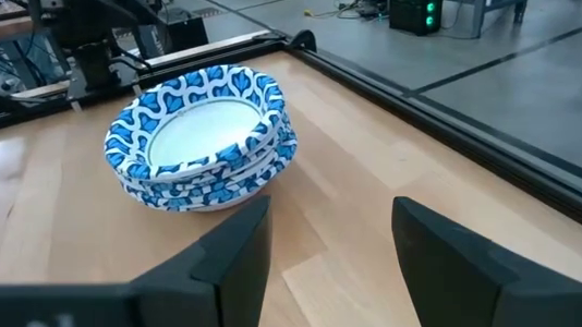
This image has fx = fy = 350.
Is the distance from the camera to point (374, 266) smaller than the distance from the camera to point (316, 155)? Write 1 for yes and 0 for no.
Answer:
1
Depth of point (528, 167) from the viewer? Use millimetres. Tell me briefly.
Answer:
It's about 340 millimeters away.
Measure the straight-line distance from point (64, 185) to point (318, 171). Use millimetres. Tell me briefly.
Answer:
Somewhere around 317 millimeters.
